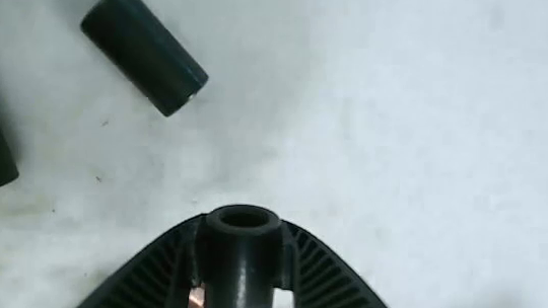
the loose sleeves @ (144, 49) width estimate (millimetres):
18
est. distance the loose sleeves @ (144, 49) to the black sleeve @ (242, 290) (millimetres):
74
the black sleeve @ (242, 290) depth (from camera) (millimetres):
119
